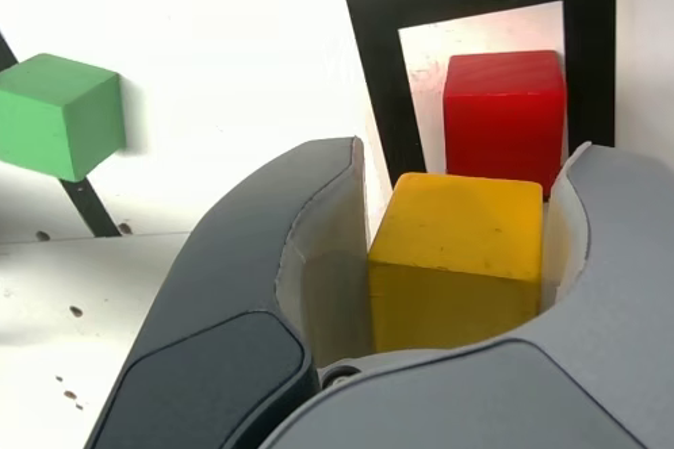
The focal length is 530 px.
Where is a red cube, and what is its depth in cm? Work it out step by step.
Position in the image: (505, 99)
Edge pixels: (444, 123), (563, 123)
Apparent size = 563 - 444 = 119 px
True size ≈ 3.9 cm
Distance from the camera = focal length × true size / apparent size = 530 × 3.9 / 119 = 17.4 cm
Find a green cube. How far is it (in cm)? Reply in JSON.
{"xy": [50, 108], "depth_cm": 21.7}
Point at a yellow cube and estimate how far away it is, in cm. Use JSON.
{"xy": [454, 257], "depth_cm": 11.4}
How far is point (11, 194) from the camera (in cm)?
31.2
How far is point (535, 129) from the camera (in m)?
0.177
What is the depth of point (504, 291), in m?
0.110
